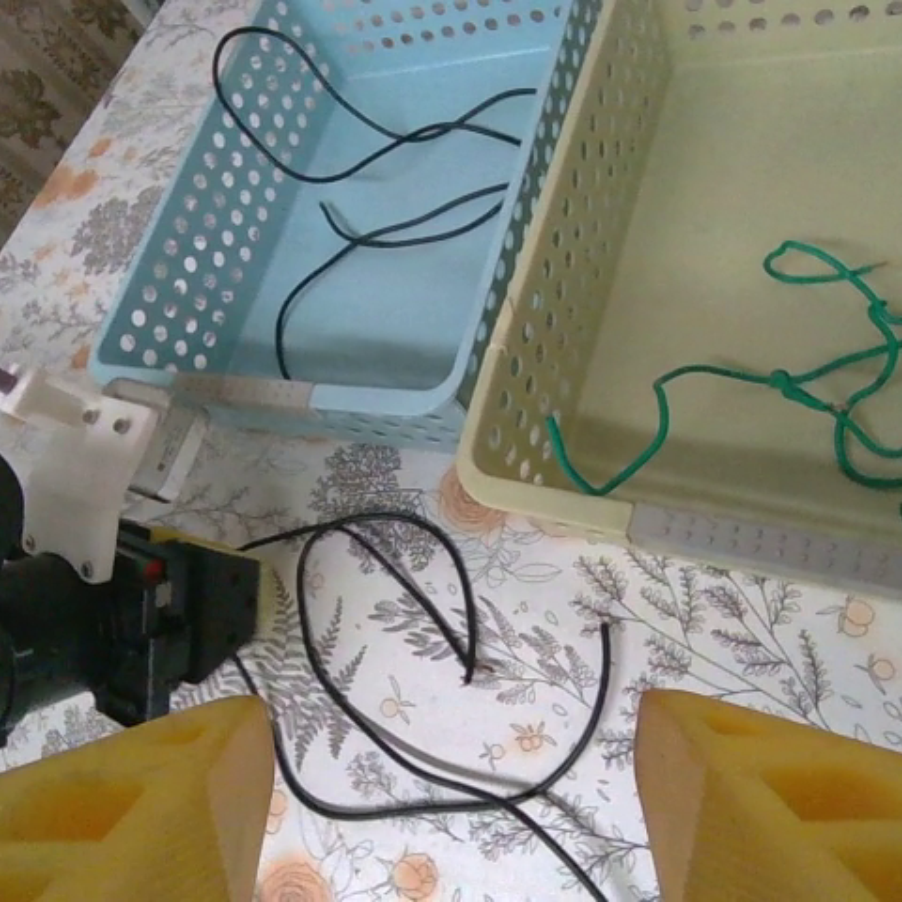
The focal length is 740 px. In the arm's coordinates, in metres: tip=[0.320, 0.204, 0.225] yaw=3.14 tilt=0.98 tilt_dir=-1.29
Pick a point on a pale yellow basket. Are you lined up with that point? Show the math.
Pale yellow basket: at (737, 126)
Spot straight below the gripper: (673, 793)
Error right in the image: about 0.080 m
Error up in the image: about 0.296 m
Image right, in the arm's axes = (cos(yaw), sin(yaw)) = (cos(3.14), sin(3.14)) = (-1.000, 0.002)
Image up, in the arm's axes = (-sin(yaw), cos(yaw)) = (-0.002, -1.000)
Move = error right * image right + error up * image up = 0.080 * (-1.000, 0.002) + 0.296 * (-0.002, -1.000) = (-0.081, -0.296) m
New position = tip + move = (0.320, 0.204) + (-0.081, -0.296) = (0.239, -0.092) m
Distance to move = sqrt((-0.081)^2 + (-0.296)^2) = 0.307 m
Lined up (within 0.02 m)? 0.307 >= 0.02, so no
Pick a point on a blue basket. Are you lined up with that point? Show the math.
Blue basket: at (388, 333)
Spot straight below the gripper: (673, 793)
Error right in the image: about -0.114 m
Error up in the image: about 0.231 m
Image right, in the arm's axes = (cos(yaw), sin(yaw)) = (cos(3.14), sin(3.14)) = (-1.000, 0.002)
Image up, in the arm's axes = (-sin(yaw), cos(yaw)) = (-0.002, -1.000)
Move = error right * image right + error up * image up = -0.114 * (-1.000, 0.002) + 0.231 * (-0.002, -1.000) = (0.114, -0.231) m
New position = tip + move = (0.320, 0.204) + (0.114, -0.231) = (0.434, -0.027) m
Distance to move = sqrt(0.114^2 + (-0.231)^2) = 0.258 m
Lined up (within 0.02 m)? 0.258 >= 0.02, so no
